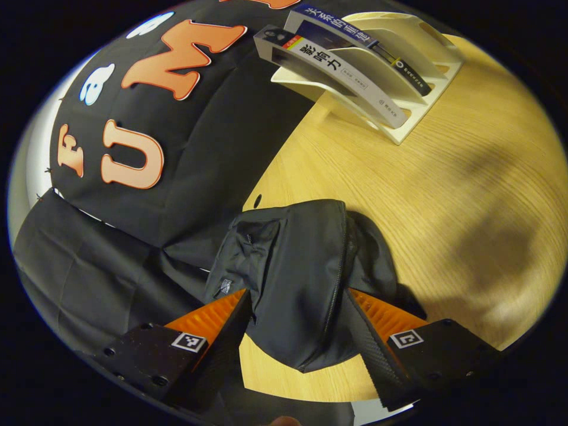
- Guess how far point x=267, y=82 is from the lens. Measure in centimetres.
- 48.7 cm
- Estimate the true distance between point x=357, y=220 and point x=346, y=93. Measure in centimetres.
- 20.0 cm
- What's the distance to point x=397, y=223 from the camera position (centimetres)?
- 18.4 cm
